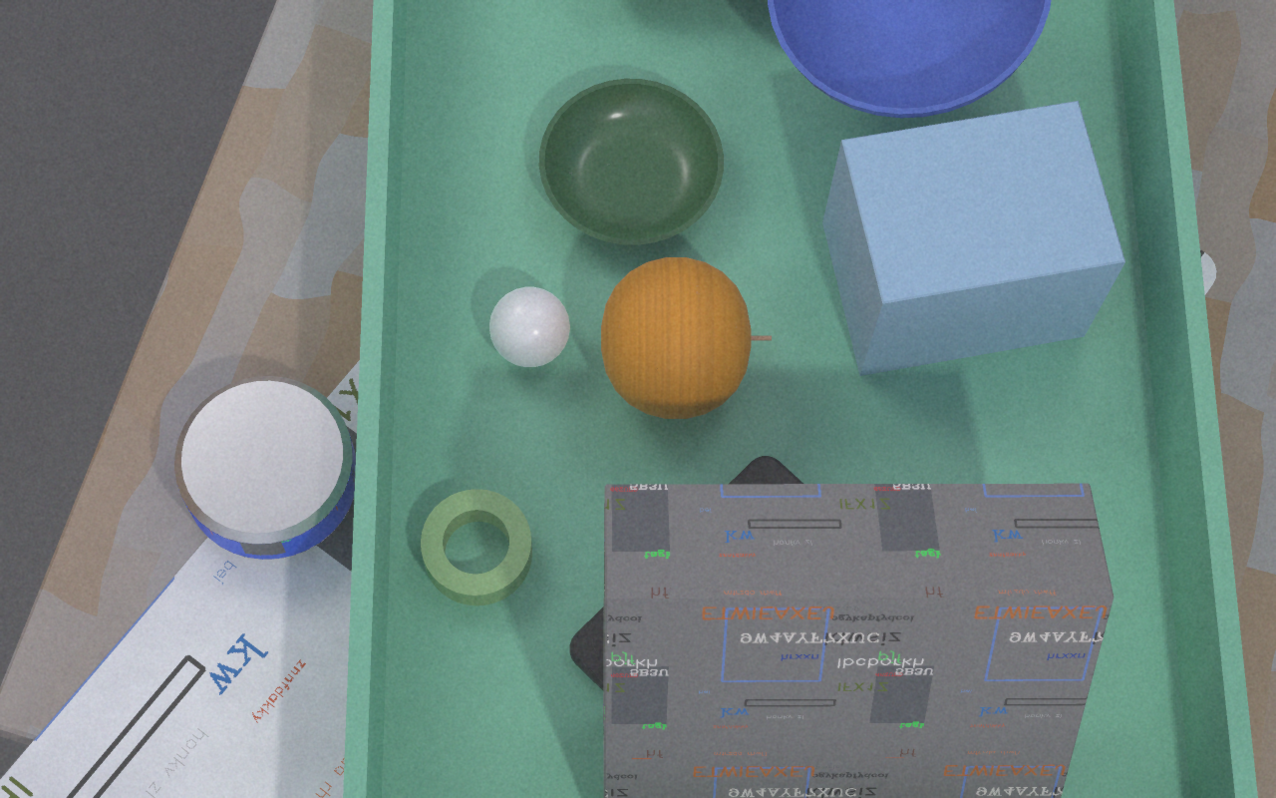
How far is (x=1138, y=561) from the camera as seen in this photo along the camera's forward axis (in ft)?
3.56

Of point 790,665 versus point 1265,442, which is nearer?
point 790,665

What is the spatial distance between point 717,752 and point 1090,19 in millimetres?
468

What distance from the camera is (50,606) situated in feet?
3.51

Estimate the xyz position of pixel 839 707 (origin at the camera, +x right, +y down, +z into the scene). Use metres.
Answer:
(0.086, 0.132, 0.950)

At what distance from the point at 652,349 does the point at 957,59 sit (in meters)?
0.23

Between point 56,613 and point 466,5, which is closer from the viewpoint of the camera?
point 56,613

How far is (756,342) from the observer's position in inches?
44.16

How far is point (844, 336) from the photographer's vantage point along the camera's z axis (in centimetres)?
112.4

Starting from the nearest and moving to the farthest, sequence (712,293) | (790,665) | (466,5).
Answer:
(790,665), (712,293), (466,5)

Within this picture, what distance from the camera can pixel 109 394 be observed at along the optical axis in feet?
6.94

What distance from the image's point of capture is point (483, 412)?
1106mm

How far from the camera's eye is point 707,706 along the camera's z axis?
0.95 meters

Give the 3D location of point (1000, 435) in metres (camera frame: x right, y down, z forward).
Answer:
(0.181, 0.018, 1.107)

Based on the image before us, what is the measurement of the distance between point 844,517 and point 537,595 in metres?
0.20

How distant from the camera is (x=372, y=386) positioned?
1033 millimetres

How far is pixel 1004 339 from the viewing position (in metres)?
1.11

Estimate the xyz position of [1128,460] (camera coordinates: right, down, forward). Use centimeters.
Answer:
(24.4, 3.0, 110.4)

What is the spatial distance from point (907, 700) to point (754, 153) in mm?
337

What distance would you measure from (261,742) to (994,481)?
377 mm

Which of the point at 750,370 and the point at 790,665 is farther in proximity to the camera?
the point at 750,370

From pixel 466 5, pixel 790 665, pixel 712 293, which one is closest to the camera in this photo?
pixel 790 665

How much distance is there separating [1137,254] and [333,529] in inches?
17.02
